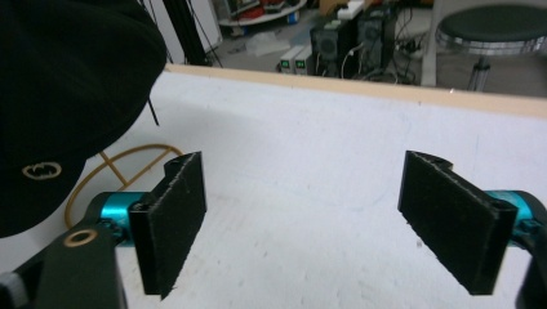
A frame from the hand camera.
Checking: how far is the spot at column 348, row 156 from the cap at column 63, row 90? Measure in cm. 27.4cm
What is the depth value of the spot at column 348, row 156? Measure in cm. 32.8cm
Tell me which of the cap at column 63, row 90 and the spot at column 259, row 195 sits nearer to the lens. the cap at column 63, row 90
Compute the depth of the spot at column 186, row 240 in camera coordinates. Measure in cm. 8.2cm
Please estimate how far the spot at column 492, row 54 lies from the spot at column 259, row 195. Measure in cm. 89.2cm
